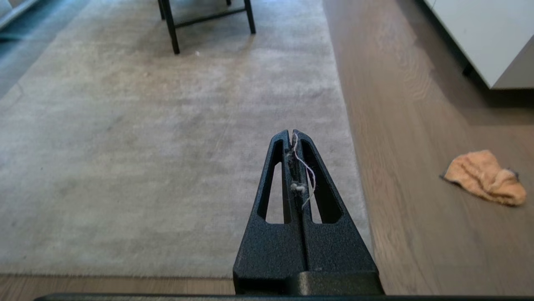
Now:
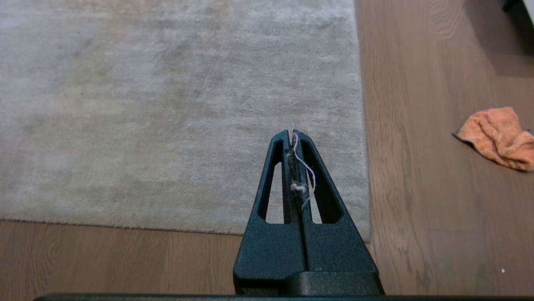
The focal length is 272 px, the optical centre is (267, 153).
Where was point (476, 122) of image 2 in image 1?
[459, 164]
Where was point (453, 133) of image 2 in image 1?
[440, 175]
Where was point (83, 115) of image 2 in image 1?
[110, 177]
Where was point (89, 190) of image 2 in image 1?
[111, 243]
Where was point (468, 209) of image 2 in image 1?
[468, 244]
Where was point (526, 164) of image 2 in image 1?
[513, 199]
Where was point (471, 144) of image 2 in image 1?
[459, 183]
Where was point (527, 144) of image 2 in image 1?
[508, 179]
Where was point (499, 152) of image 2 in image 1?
[486, 188]
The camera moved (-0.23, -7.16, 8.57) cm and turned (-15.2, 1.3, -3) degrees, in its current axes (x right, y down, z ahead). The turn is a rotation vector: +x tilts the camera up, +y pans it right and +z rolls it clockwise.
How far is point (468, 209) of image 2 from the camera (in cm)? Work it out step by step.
Same point in image 1: (468, 244)
Lens distortion: small
Corrected for the turn = (468, 244) rotated by (15.2, -1.3, 3) degrees = (445, 177)
Shift in y = 177 - 209 = -32 px
Pixels from centre = 177 - 153 = 24 px
Depth = (focal length · move down - pixels from centre · move ahead) / shift = (272 · (-7.16) - 24 · 8.57) / (-32) = (-1947.52 - 205.68) / (-32) = -2153.2 / (-32) = 67.3 cm
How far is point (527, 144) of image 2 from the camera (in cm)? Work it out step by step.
Same point in image 1: (508, 179)
Lens distortion: small
Corrected for the turn = (508, 179) rotated by (15.2, -1.3, 3) degrees = (498, 119)
Shift in x = 498 - 527 = -29 px
Pixels from centre = 498 - 267 = 231 px
Depth = (focal length · move right - pixels from centre · move ahead) / shift = (272 · (-0.23) - 231 · 8.57) / (-29) = (-62.56 - 1979.67) / (-29) = -2042.23 / (-29) = 70.4 cm
